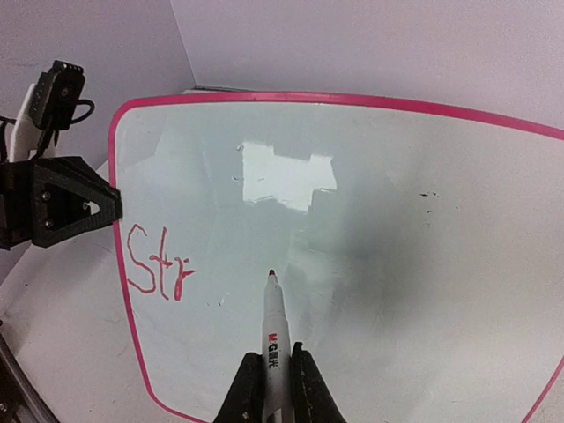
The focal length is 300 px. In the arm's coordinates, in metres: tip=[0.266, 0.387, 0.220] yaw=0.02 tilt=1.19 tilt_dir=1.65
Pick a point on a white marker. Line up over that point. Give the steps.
White marker: pixel (278, 411)
Spot straight below the gripper: (282, 362)
Gap right in the image ≈ 0.001 m
Gap up in the image ≈ -0.019 m
Image right, in the arm's axes = (cos(yaw), sin(yaw)) = (cos(0.02), sin(0.02)) = (1.000, 0.020)
Image up, in the arm's axes = (-sin(yaw), cos(yaw)) = (-0.020, 1.000)
Move = gap right × image right + gap up × image up = 0.001 × (1.000, 0.020) + (-0.019) × (-0.020, 1.000) = (0.001, -0.019) m
Target = tip + move = (0.266, 0.387) + (0.001, -0.019) = (0.267, 0.368) m
Distance to move = √(0.001² + (-0.019)²) = 0.019 m
Lined up already (within 0.02 m)? 0.019 < 0.02, so yes
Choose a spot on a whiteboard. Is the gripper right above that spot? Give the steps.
Whiteboard: pixel (404, 218)
Spot straight below the gripper: (282, 362)
Gap right in the image ≈ 0.064 m
Gap up in the image ≈ 0.075 m
Image right, in the arm's axes = (cos(yaw), sin(yaw)) = (cos(0.02), sin(0.02)) = (1.000, 0.020)
Image up, in the arm's axes = (-sin(yaw), cos(yaw)) = (-0.020, 1.000)
Move = gap right × image right + gap up × image up = 0.064 × (1.000, 0.020) + 0.075 × (-0.020, 1.000) = (0.062, 0.076) m
Target = tip + move = (0.266, 0.387) + (0.062, 0.076) = (0.328, 0.463) m
Distance to move = √(0.062² + 0.076²) = 0.098 m
Lined up (within 0.02 m)? 0.098 ≥ 0.02, so no
